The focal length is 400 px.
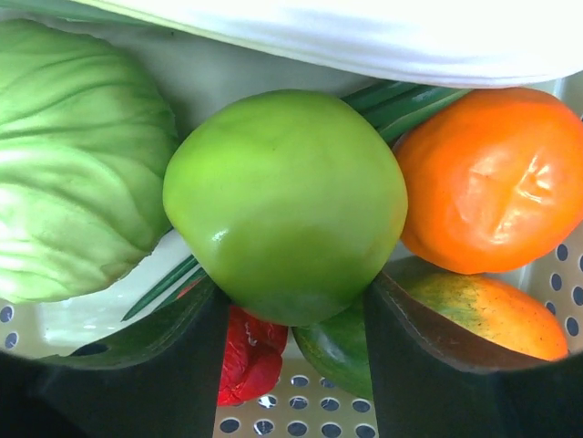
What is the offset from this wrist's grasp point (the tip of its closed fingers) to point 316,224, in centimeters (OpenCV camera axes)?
(0.5, -1.9, -4.3)

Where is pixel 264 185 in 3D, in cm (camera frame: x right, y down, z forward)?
(-0.7, -0.9, 10.3)

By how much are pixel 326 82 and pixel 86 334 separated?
7.38 inches

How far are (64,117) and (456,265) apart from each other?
0.152m

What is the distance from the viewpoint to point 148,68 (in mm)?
186

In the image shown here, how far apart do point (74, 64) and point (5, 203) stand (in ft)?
0.166

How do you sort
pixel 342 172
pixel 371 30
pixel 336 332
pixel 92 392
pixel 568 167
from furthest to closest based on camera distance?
pixel 336 332 → pixel 568 167 → pixel 342 172 → pixel 371 30 → pixel 92 392

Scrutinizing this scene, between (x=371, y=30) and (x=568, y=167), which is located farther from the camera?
(x=568, y=167)

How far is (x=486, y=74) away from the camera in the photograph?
9.4 centimetres

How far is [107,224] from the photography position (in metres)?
0.127

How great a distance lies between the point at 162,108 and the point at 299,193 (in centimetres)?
7.8

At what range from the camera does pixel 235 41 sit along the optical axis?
3.57 inches

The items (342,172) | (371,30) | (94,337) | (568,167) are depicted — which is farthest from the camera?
(94,337)

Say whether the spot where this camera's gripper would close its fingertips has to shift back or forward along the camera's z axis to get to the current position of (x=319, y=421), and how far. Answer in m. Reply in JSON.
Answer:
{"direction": "forward", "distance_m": 0.026}

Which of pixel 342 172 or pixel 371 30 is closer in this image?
pixel 371 30

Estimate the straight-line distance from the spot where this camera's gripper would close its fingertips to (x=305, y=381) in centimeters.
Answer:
7.9

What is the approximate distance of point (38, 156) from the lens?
11.9cm

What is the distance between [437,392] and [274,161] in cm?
6.6

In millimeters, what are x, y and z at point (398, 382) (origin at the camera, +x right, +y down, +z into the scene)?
(25, 38, 92)

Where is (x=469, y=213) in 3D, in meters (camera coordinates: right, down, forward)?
(0.066, -0.002, 0.144)

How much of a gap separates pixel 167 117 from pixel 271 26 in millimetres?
78

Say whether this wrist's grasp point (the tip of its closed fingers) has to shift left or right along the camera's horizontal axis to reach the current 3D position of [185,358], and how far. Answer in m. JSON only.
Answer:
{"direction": "left", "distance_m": 0.025}

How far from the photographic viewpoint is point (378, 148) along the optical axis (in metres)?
0.117

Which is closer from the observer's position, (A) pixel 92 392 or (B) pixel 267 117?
(A) pixel 92 392

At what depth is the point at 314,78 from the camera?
18.2 centimetres

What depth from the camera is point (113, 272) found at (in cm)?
13.7

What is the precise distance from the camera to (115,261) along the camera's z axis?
0.442 feet
